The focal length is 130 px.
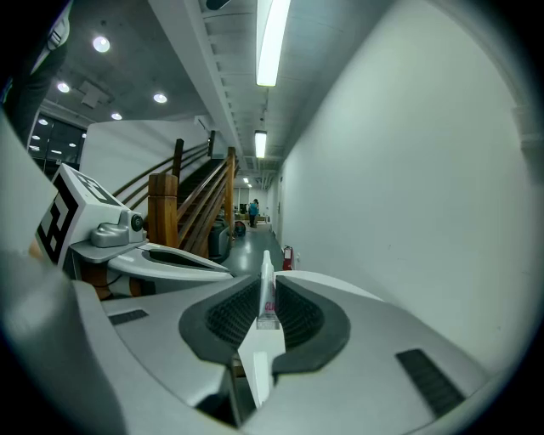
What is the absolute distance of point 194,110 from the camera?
4.21 metres

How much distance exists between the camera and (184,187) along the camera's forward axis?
9.908 feet

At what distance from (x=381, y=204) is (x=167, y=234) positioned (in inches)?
52.00

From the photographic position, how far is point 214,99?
4.060ft

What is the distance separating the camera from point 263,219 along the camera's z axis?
578.1 centimetres

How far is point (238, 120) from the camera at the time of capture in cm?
203.4

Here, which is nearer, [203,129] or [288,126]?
[288,126]

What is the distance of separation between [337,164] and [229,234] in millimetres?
2461

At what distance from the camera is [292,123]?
206.8 cm

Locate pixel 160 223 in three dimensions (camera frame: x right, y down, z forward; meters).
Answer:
(-0.774, 0.063, 0.762)

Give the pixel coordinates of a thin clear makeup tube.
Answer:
(265, 300)

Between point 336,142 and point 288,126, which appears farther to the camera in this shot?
point 288,126

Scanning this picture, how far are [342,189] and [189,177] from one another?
13.154ft

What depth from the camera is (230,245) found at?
9.523 ft

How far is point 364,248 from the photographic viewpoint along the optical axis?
585mm

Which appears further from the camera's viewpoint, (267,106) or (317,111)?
(267,106)

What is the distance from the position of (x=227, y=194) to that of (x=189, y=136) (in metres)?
2.54

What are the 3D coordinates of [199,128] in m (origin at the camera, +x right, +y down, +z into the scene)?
(-2.510, -3.135, 3.828)
